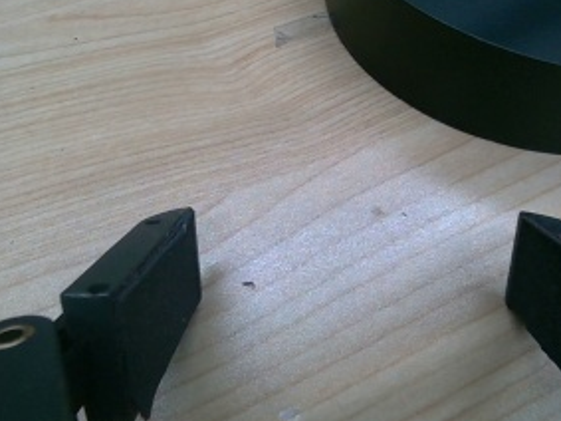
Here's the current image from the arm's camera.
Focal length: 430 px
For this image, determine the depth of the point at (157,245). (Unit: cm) 8 cm
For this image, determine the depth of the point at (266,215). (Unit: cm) 12 cm
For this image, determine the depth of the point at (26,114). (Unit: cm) 14 cm
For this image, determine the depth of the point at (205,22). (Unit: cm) 16 cm
